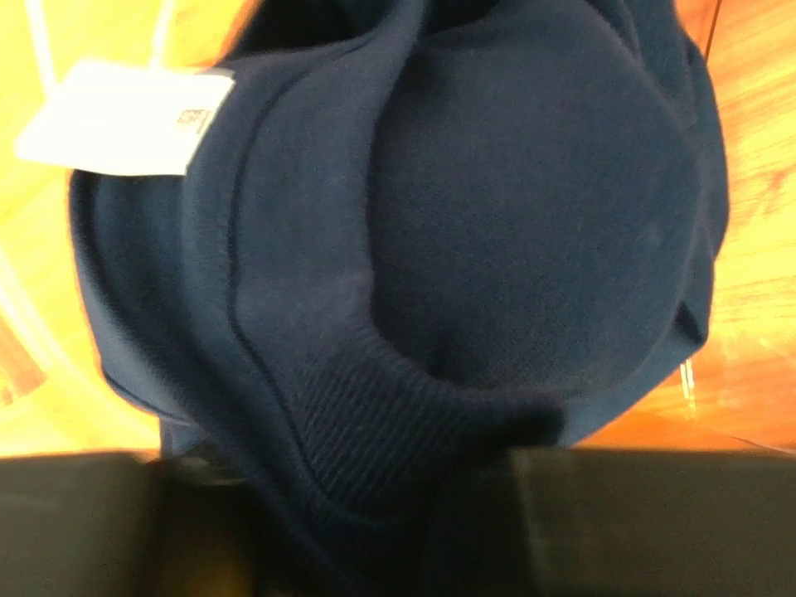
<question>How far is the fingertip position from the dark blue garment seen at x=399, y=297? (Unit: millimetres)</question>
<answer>approx. 73 mm</answer>
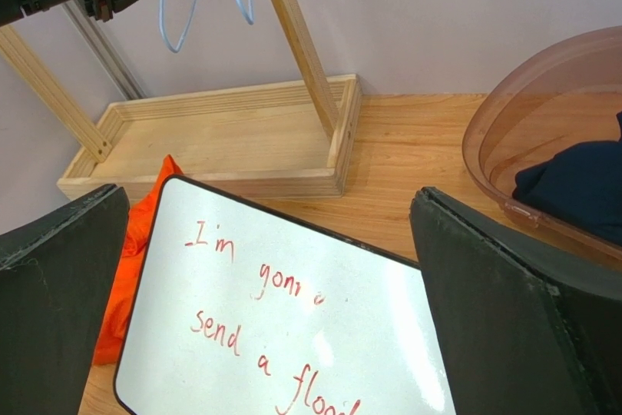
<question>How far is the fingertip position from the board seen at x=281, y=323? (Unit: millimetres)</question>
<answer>approx. 386 mm</answer>
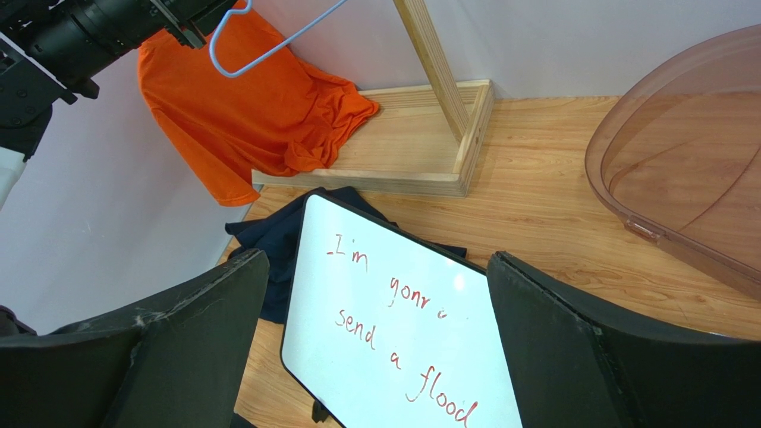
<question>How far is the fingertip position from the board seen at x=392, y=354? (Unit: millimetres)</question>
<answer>approx. 346 mm</answer>
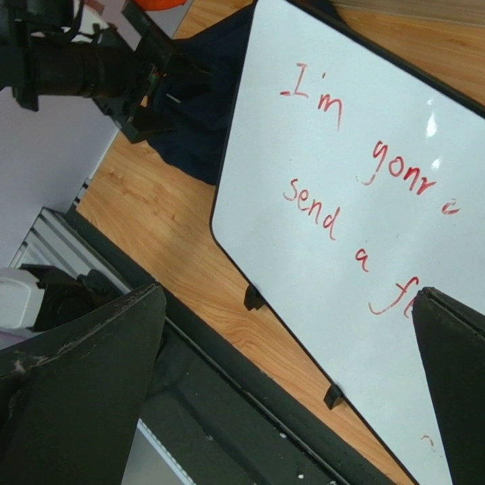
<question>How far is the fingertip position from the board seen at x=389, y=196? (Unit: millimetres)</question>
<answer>approx. 204 mm</answer>
